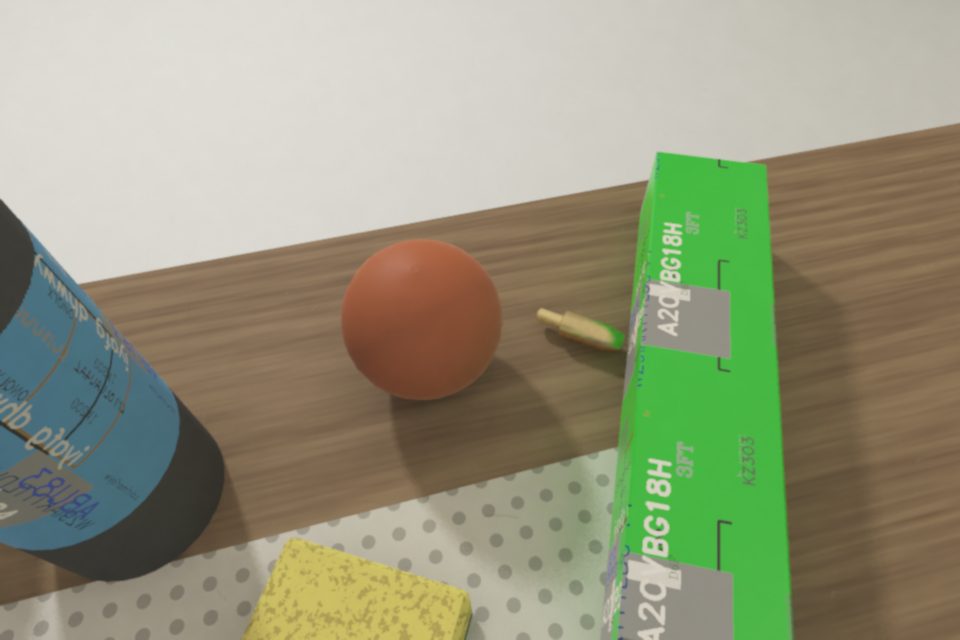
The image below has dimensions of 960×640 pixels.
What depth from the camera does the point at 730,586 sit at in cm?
17.0

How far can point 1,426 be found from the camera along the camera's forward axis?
0.436ft

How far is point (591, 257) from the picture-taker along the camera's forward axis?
28.3cm

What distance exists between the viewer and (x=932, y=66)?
5.482 feet

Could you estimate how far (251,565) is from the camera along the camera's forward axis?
21.1 centimetres

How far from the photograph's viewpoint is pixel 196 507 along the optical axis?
208 mm

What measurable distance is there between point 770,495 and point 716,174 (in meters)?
0.132

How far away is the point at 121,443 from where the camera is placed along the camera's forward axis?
0.166m

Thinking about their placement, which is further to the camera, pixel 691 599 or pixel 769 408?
pixel 769 408

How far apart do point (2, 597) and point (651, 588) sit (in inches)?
8.07

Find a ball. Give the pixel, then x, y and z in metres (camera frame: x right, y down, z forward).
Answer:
[421,319], at (-0.018, 0.000, 0.202)

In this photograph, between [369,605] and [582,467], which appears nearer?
[369,605]

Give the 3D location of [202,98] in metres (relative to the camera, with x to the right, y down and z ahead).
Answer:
(-0.716, -0.572, 1.648)

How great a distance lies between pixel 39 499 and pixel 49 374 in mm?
37

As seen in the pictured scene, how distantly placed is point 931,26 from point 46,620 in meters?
2.285

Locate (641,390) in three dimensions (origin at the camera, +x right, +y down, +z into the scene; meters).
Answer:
(0.051, 0.022, 0.203)

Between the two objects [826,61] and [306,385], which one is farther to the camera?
[826,61]

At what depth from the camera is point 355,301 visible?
0.692 feet
